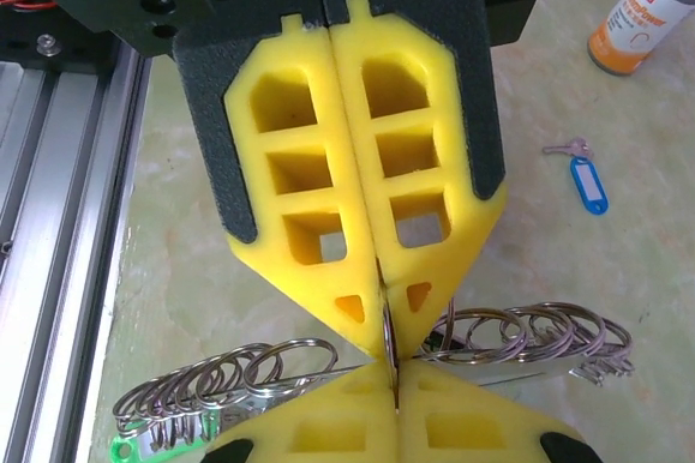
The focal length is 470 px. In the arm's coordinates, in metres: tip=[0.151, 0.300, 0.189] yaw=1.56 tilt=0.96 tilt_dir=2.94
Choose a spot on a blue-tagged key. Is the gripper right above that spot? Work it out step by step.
Blue-tagged key: at (582, 168)
Where the gripper would land: (310, 432)
Gap right in the picture ≈ 0.199 m
Gap up in the picture ≈ 0.183 m
Picture right, in the arm's axes = (cos(yaw), sin(yaw)) = (cos(1.56), sin(1.56)) = (0.011, 1.000)
Picture up, in the arm's axes = (-sin(yaw), cos(yaw)) = (-1.000, 0.011)
Move = gap right × picture right + gap up × picture up = 0.199 × (0.011, 1.000) + 0.183 × (-1.000, 0.011) = (-0.181, 0.201) m
Goal = tip + move = (0.151, 0.300) + (-0.181, 0.201) = (-0.030, 0.501) m
Length of the move = √((-0.181)² + 0.201²) = 0.270 m
Lined up (within 0.02 m)? 0.270 ≥ 0.02, so no
